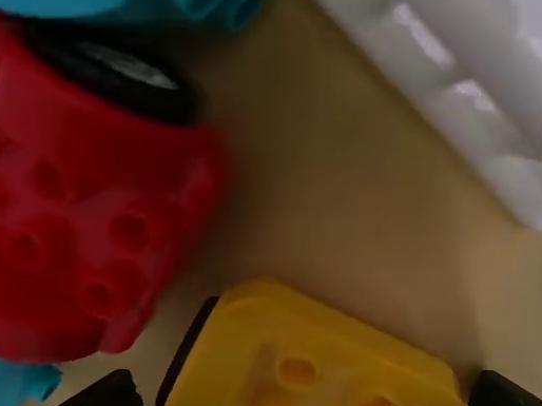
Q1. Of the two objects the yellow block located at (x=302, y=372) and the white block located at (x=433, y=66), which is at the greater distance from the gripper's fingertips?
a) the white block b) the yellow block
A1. a) the white block

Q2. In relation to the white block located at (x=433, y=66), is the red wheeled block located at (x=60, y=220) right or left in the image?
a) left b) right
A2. a) left

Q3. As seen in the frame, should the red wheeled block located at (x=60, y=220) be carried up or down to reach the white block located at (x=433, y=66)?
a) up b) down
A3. a) up

